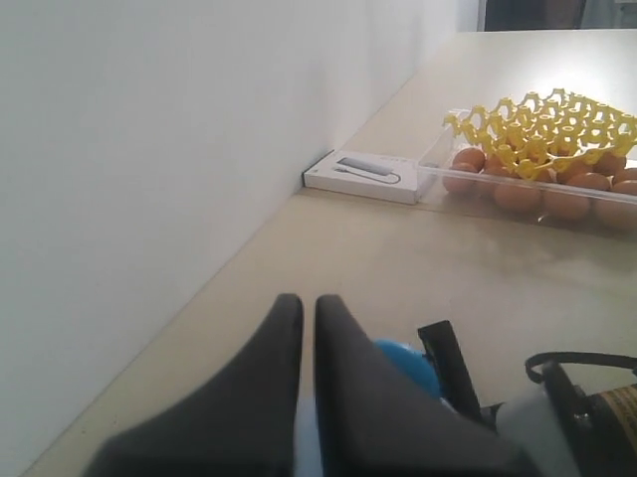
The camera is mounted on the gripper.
camera to the surface at (x=355, y=166) distance pls
Give it in cm. Leave out the unit. -> 73.4
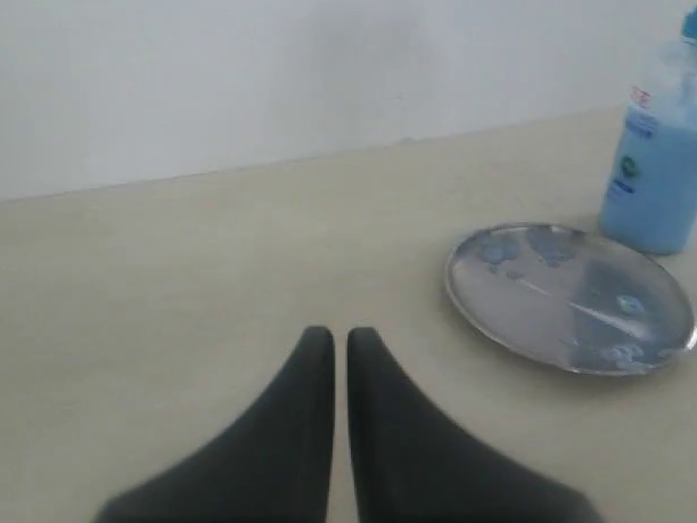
camera to the steel plate at pixel (x=550, y=304) distance pls
Give it in cm. Leave out the unit. -> 46.7
